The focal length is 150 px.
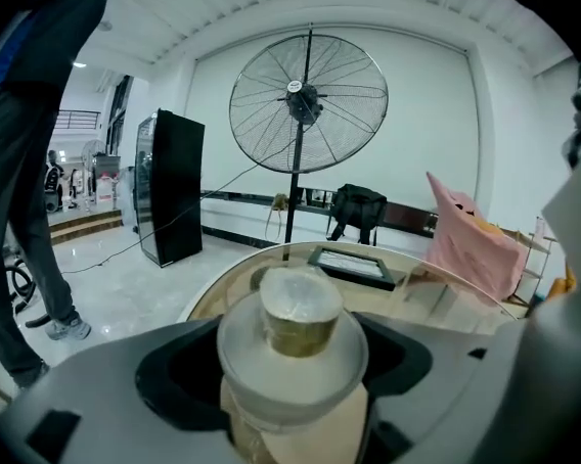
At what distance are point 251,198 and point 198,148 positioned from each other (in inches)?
33.36

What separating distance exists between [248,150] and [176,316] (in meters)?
0.928

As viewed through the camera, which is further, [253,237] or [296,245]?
[253,237]

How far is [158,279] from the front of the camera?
81.7cm

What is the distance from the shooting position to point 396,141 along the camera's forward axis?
1.117 metres

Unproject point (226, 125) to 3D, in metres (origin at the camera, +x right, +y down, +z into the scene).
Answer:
(-0.771, -1.312, 1.594)

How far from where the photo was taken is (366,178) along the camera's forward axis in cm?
128.2

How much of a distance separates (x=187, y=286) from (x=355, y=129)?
1.233 meters

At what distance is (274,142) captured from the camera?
2.406 ft

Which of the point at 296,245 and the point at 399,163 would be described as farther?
the point at 399,163

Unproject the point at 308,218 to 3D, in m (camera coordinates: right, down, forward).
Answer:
(0.158, -0.123, 1.355)

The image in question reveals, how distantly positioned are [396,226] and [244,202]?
167.5 centimetres

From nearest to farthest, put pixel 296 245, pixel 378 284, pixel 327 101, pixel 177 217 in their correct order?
pixel 378 284 < pixel 296 245 < pixel 327 101 < pixel 177 217

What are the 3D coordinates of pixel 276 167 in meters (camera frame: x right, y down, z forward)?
(-0.065, -0.312, 0.706)

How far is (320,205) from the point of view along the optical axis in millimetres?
1565

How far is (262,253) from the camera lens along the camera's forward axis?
1.048 ft

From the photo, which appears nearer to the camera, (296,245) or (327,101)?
(296,245)

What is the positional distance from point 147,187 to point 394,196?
194.0 centimetres

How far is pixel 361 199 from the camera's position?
1.145m

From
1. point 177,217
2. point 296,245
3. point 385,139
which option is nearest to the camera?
point 296,245

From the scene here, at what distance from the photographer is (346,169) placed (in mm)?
1326

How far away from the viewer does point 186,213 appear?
1077mm

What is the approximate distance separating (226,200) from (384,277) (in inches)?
74.54
